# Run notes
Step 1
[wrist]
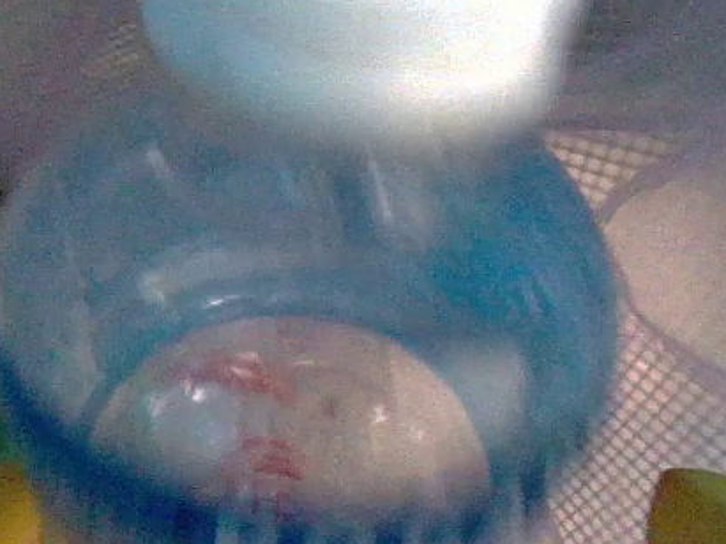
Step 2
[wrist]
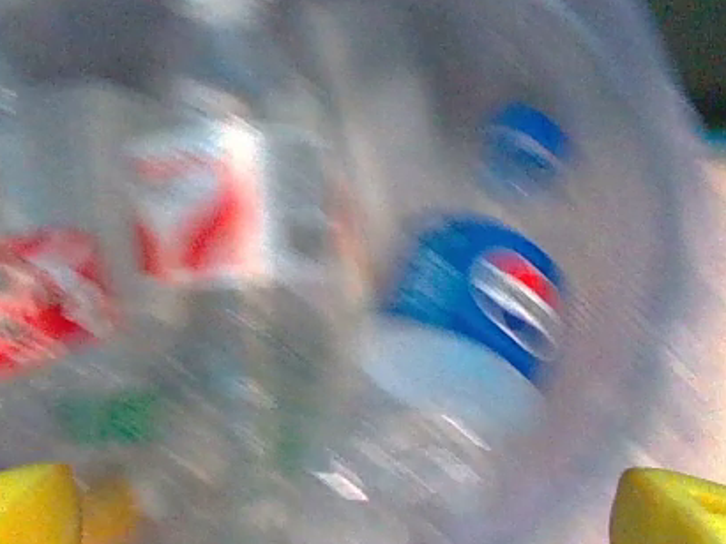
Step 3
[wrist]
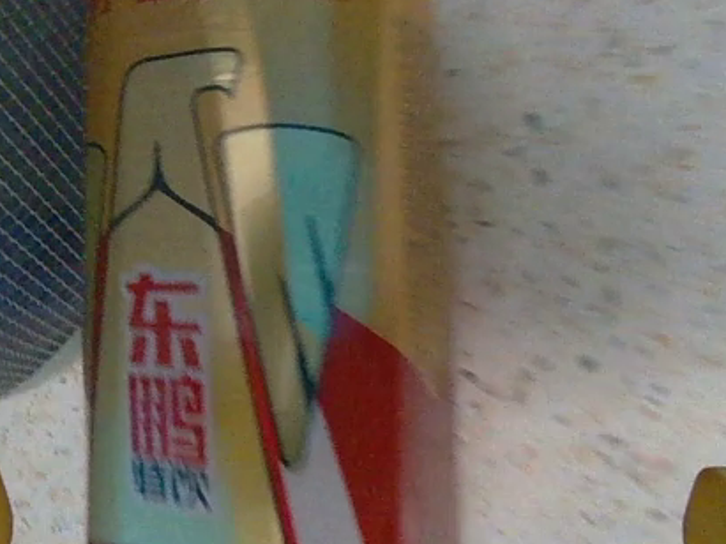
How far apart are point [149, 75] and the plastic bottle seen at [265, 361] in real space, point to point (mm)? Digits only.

47

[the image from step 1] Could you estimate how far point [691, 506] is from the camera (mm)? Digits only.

85

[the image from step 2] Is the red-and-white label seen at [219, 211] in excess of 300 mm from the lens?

no

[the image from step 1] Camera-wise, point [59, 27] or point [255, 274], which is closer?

point [255, 274]

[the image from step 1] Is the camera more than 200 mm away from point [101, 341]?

no

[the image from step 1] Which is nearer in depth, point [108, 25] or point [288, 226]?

point [288, 226]

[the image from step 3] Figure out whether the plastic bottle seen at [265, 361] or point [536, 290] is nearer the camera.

plastic bottle seen at [265, 361]

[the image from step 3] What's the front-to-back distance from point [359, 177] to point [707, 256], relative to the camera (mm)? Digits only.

31

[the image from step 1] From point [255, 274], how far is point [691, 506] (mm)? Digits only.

70

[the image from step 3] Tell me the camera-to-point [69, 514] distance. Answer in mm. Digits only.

206

